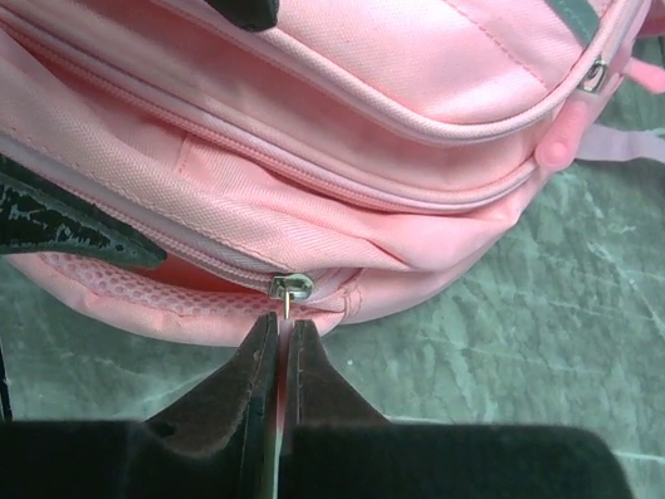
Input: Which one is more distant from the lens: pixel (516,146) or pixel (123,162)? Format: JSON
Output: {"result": "pixel (516,146)"}
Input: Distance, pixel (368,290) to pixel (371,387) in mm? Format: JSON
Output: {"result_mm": 92}
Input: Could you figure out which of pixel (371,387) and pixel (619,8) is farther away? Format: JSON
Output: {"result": "pixel (371,387)"}
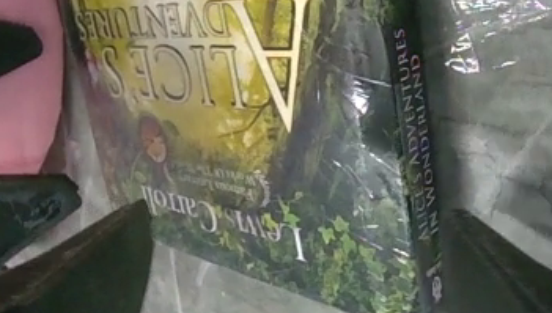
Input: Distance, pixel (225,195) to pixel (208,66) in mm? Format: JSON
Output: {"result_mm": 40}
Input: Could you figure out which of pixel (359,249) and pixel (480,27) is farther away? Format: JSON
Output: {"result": "pixel (359,249)"}
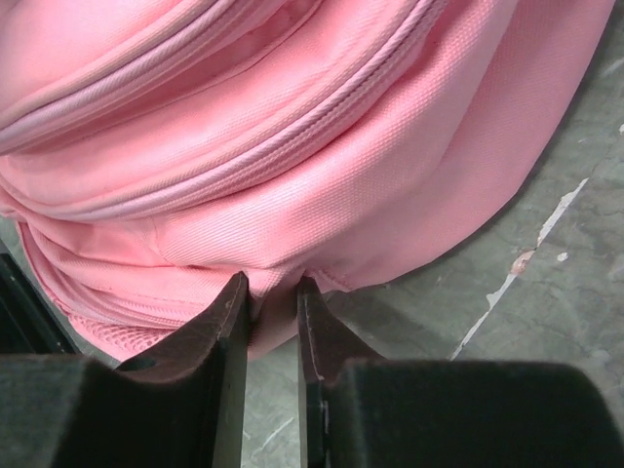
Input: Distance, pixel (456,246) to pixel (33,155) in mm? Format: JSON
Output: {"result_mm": 155}
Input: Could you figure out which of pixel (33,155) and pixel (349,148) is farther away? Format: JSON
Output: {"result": "pixel (33,155)"}
